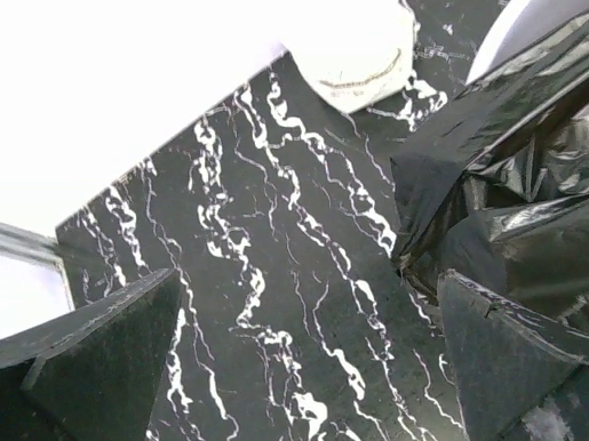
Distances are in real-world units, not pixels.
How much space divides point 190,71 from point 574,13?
44.2 cm

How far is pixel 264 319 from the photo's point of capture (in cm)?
49.1

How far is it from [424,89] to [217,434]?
442mm

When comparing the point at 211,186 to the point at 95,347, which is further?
the point at 211,186

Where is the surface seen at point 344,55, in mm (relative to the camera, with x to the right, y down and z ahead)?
(51, -168, 451)

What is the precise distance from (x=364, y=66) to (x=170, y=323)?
1.270ft

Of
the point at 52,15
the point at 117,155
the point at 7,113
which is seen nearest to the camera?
the point at 52,15

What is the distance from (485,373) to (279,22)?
551mm

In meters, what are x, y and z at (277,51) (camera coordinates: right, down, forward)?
(-0.023, -0.229, 0.607)

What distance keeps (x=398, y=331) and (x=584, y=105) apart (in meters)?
0.303

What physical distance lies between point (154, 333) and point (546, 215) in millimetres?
138

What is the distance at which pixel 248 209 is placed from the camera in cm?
54.7

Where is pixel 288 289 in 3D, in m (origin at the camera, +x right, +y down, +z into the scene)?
(-0.006, 0.076, 0.491)

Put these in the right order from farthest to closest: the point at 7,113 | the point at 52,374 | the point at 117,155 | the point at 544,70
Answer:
the point at 117,155 > the point at 7,113 > the point at 544,70 > the point at 52,374

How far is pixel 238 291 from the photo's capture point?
20.29 inches

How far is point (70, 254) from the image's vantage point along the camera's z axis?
0.644 metres

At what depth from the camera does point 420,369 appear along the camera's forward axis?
1.346ft

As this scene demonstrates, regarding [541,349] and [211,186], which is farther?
[211,186]

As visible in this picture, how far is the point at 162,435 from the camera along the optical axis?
0.493m

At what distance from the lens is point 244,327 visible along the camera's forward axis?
497mm

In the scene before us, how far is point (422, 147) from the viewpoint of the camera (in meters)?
0.189

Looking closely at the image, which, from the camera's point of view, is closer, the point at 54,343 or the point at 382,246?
the point at 54,343

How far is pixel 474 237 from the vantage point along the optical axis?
0.560 ft
